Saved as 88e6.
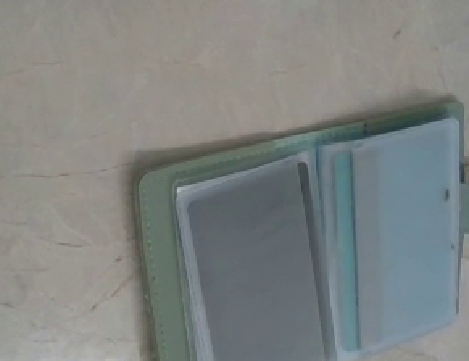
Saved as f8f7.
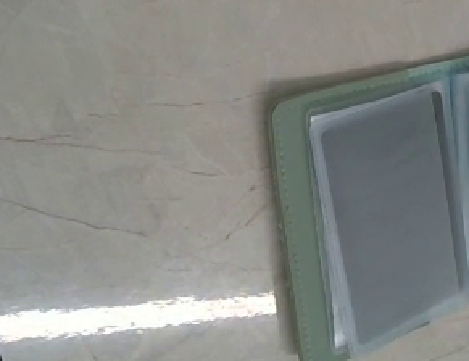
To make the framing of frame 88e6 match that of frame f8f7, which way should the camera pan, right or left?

left

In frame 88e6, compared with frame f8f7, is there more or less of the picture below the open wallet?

less

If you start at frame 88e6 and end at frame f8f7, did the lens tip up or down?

down

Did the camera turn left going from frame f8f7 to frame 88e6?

no

